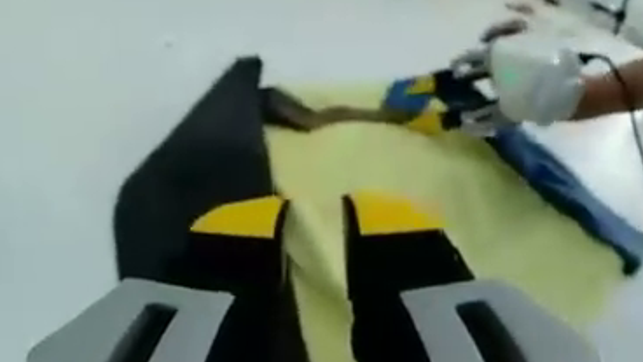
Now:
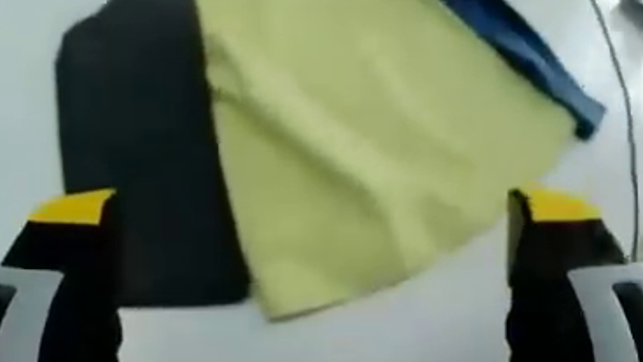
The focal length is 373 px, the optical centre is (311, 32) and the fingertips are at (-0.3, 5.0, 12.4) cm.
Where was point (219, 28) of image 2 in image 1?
[292, 195]
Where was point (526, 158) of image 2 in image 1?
[572, 297]
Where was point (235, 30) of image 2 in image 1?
[307, 197]
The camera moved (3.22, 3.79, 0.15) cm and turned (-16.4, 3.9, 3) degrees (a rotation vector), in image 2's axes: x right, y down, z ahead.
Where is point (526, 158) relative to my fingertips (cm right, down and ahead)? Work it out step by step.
Same point in image 1: (572, 297)
Lens distortion: too large to triangulate
Depth by eye ≈ 24.5 cm
Right of the camera ≈ 16.9 cm
Down from the camera ≈ 9.9 cm
Offset = (right, down, depth) - fingertips = (16.9, 9.9, 24.5) - (-0.3, 5.0, 12.4) = (17.2, 4.9, 12.1) cm
Would closing now pinch that exact spot? no
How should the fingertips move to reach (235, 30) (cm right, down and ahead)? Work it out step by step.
Same point in image 1: (307, 197)
Lens distortion: too large to triangulate
Depth by eye ≈ 28.7 cm
Right of the camera = (x - centre x) × depth / focal length = (235 - 311) × 28.7 / 373 = -5.8 cm
Down from the camera = (y - centre y) × depth / focal length = (30 - 32) × 28.7 / 373 = -0.2 cm
Offset = (right, down, depth) - fingertips = (-5.8, -0.2, 28.7) - (-0.3, 5.0, 12.4) = (-5.5, -5.2, 16.3) cm
Would closing now pinch that exact spot? no
